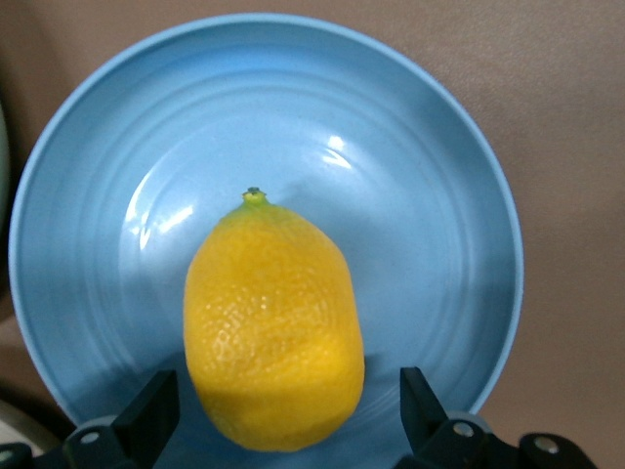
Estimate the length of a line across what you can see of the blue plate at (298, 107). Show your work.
Physical size ≈ 18.9 cm
Edge pixels: (10, 241), (520, 241)
Apparent size = 520 − 10 = 510 px
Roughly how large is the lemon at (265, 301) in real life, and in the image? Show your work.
Physical size ≈ 8.3 cm
Edge pixels: (246, 192), (292, 450)
Apparent size = √((292 − 246)² + (450 − 192)²) = 262 px
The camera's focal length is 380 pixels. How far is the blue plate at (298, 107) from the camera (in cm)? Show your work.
Distance = focal length × physical size / apparent size = 380 × 18.9 / 510 = 14.1 cm
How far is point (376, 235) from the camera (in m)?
0.15
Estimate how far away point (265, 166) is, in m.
0.15
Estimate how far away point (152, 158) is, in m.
0.15
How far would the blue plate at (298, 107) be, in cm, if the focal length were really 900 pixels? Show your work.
Distance = focal length × physical size / apparent size = 900 × 18.9 / 510 = 33.4 cm
